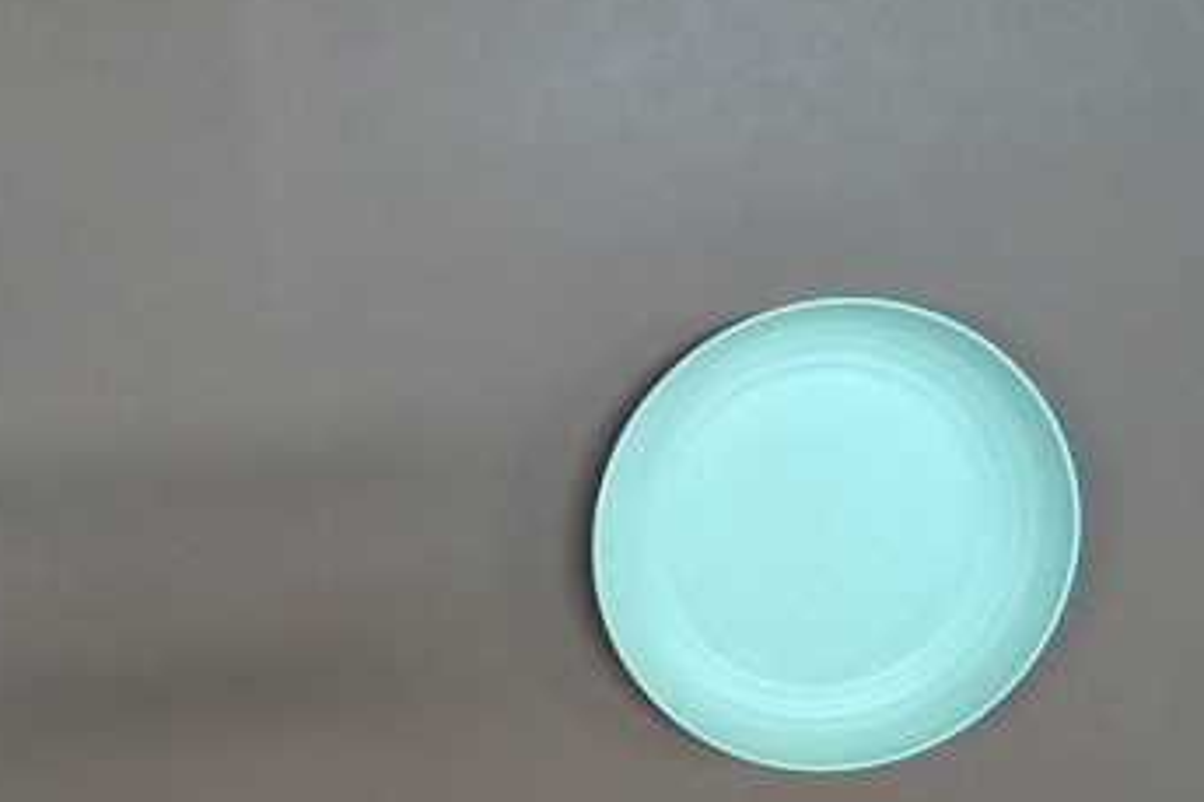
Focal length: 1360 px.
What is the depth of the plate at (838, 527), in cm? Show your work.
Physical span: about 22.6 cm
Opposite edges: (593, 534), (1079, 534)
Span in the image = 1079 - 593 = 486 px
Depth = focal length * physical span / span in the image = 1360 * 22.6 / 486 = 63.2 cm
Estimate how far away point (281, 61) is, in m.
0.608
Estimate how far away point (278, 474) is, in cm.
65.2
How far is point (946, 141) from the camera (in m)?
0.607
